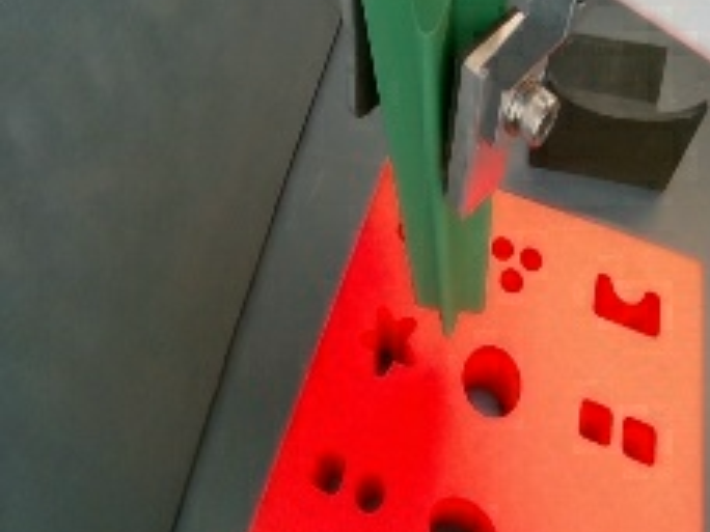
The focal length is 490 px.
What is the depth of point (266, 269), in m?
0.394
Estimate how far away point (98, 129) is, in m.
0.317
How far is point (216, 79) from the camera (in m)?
0.392
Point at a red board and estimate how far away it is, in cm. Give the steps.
Position in the image: (586, 346)
Edges: (300, 399), (702, 399)
Size in pixels = 702 − 300 = 402 px
True size ≈ 24.2 cm
Depth = focal length × true size / size in pixels = 490 × 24.2 / 402 = 29.5 cm
